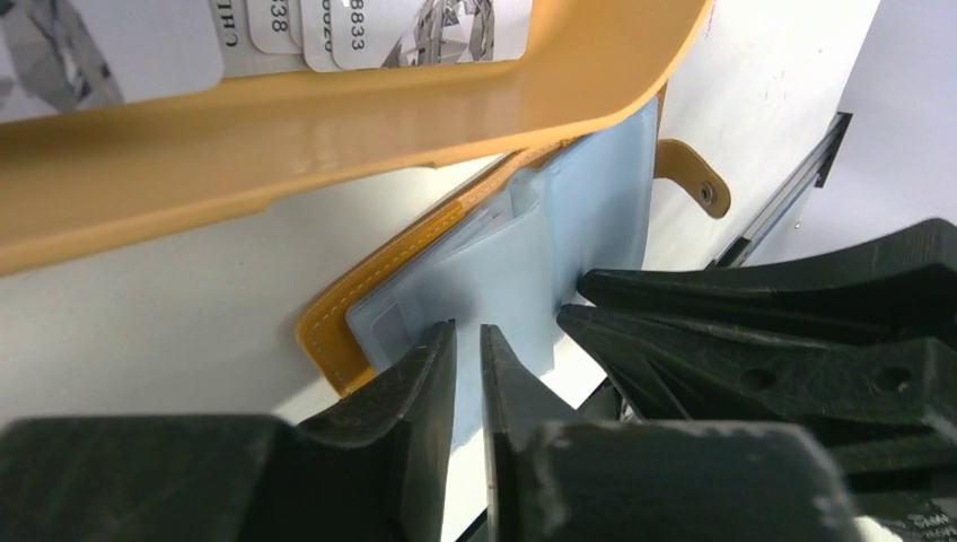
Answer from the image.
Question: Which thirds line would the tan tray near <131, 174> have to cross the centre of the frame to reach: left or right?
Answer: Right.

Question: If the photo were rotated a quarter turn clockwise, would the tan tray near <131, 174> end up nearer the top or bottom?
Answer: Top.

